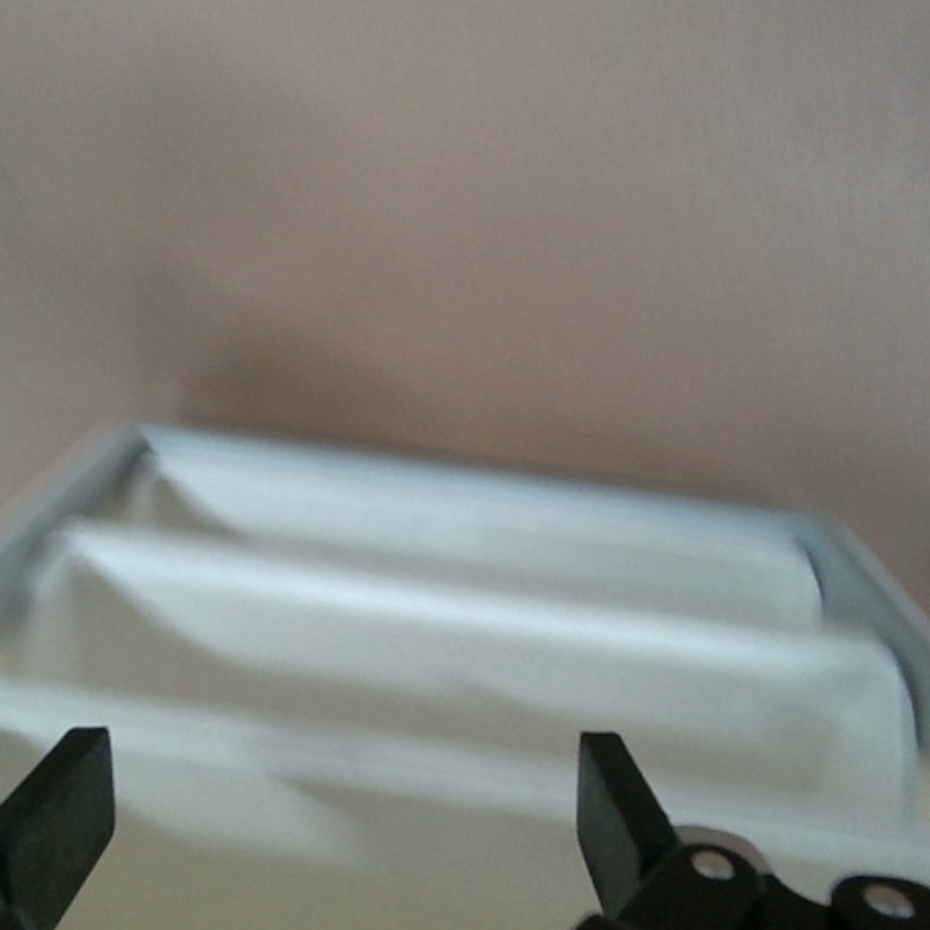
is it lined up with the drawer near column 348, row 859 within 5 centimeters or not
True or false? true
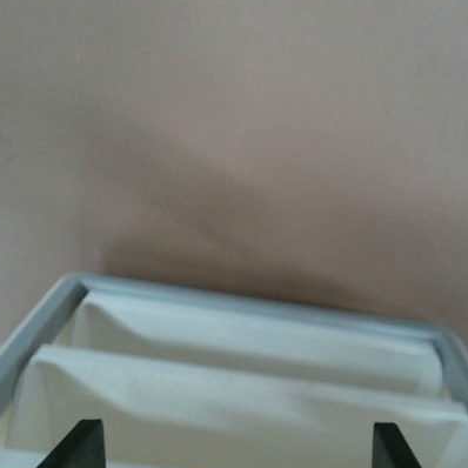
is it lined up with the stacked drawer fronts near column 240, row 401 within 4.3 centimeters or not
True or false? true
